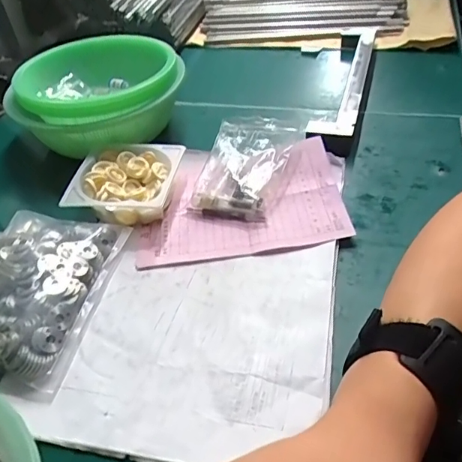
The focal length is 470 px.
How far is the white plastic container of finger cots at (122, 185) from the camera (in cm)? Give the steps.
Edge pixels: (59, 205), (185, 148)
True size: about 12.6 cm
Apparent size = sqrt((185 - 59)^2 + (205 - 148)^2) = 138 px
Distance from the camera = focal length * true size / apparent size = 470 * 12.6 / 138 = 42.9 cm
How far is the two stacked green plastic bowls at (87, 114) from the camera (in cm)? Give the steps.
Edge pixels: (6, 114), (185, 68)
True size: about 19.2 cm
Apparent size = sqrt((185 - 6)^2 + (114 - 68)^2) = 185 px
Distance from the camera = focal length * true size / apparent size = 470 * 19.2 / 185 = 48.8 cm
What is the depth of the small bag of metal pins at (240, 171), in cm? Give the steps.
Edge pixels: (267, 119), (226, 216)
True size: about 9.6 cm
Apparent size = sqrt((267 - 226)^2 + (216 - 119)^2) = 105 px
Distance from the camera = focal length * true size / apparent size = 470 * 9.6 / 105 = 43.0 cm
